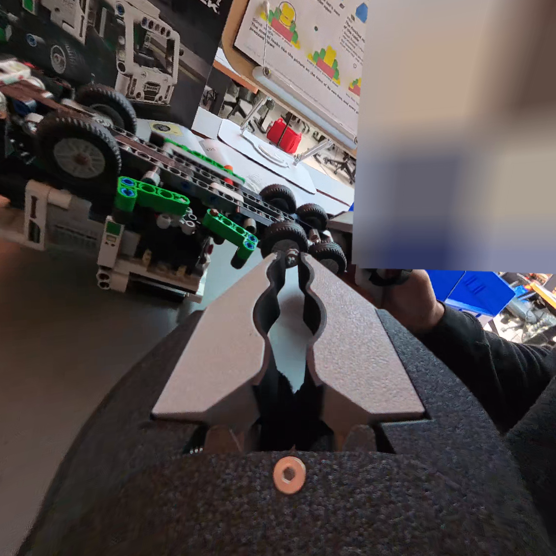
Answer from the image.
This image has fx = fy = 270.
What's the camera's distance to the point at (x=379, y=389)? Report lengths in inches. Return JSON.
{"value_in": 3}
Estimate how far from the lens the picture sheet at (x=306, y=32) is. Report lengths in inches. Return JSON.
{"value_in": 17}
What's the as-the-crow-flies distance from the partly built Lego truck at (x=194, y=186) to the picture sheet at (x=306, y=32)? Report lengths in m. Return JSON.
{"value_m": 0.45}
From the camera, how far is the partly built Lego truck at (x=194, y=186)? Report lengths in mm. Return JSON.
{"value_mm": 155}
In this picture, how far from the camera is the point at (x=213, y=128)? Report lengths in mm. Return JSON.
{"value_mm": 540}
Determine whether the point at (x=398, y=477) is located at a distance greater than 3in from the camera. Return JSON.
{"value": false}
